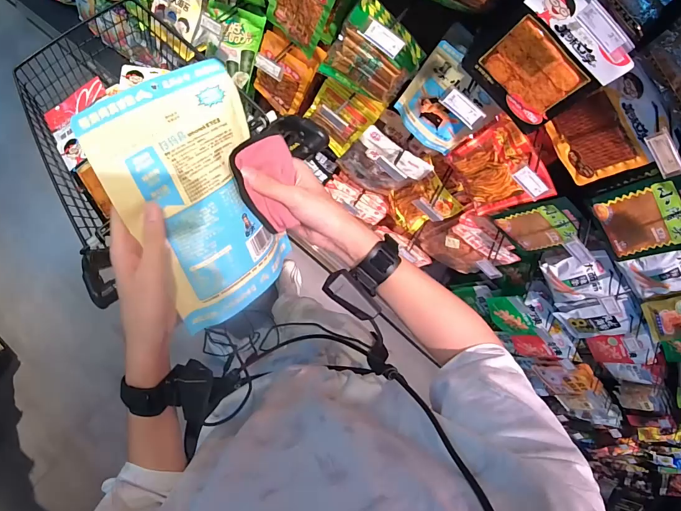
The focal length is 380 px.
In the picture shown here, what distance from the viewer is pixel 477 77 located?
1.950 feet

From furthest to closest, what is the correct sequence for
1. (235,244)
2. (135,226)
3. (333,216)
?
1. (333,216)
2. (235,244)
3. (135,226)

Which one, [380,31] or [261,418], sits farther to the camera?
[380,31]

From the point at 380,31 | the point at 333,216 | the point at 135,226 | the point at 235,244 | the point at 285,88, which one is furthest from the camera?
the point at 285,88

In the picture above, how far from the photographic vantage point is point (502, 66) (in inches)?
21.07

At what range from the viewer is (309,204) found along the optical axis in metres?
0.414

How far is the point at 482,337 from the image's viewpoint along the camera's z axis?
425 millimetres

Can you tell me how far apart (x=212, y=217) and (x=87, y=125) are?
15.0 cm

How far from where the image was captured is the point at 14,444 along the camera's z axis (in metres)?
1.073

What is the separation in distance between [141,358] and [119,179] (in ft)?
0.540

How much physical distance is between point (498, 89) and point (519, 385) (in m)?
0.491

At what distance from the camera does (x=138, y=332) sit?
0.296 meters

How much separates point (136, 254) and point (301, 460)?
24.2cm

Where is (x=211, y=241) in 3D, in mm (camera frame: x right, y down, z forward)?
(-126, -13, 359)

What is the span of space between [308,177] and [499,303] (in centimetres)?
104.1

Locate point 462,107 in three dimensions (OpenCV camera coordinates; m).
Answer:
(0.219, -0.247, 0.599)

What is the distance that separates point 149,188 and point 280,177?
14.7 cm

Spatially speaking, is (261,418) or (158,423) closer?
(158,423)

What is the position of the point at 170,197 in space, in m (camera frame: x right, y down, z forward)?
(-0.156, -0.053, 0.324)

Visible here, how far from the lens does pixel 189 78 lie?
1.117 ft

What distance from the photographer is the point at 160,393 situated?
328 mm

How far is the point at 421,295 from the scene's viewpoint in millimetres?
429
